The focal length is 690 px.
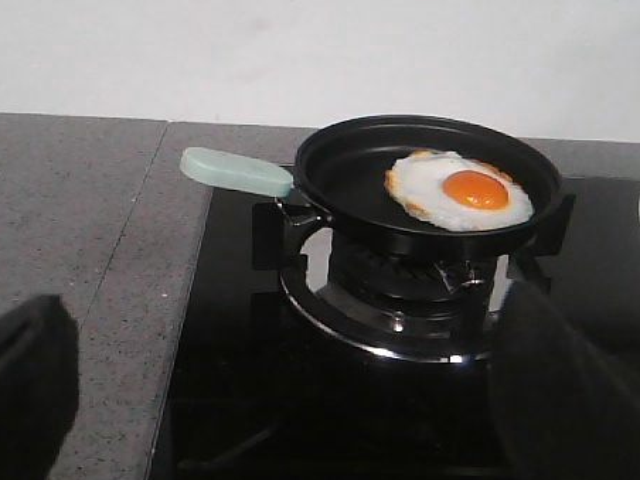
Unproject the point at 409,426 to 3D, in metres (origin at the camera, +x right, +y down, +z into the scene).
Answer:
(0.046, 0.096, 0.369)

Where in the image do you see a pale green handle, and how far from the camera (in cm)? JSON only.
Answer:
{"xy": [235, 170], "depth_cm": 36.7}

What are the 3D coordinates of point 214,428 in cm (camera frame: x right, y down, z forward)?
(-5.4, 9.5, 35.9)

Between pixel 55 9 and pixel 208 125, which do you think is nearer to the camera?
pixel 55 9

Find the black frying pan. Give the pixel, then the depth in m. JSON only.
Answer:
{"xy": [330, 163], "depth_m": 0.475}

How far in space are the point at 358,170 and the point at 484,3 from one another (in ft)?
0.887

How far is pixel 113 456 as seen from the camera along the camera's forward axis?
0.344m

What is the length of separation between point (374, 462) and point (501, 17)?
0.470 meters

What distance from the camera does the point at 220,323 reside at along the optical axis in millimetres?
430

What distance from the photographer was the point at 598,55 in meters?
0.684

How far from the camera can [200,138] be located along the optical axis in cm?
66.9

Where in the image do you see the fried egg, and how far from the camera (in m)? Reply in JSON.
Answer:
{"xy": [462, 190], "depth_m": 0.434}

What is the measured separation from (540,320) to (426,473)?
0.863 ft

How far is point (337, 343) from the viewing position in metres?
0.419

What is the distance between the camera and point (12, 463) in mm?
88

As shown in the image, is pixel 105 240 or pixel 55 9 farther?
pixel 55 9

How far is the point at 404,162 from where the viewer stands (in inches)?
18.68

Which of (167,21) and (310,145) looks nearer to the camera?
(310,145)

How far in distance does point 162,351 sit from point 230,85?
353mm

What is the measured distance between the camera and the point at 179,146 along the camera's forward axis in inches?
25.57
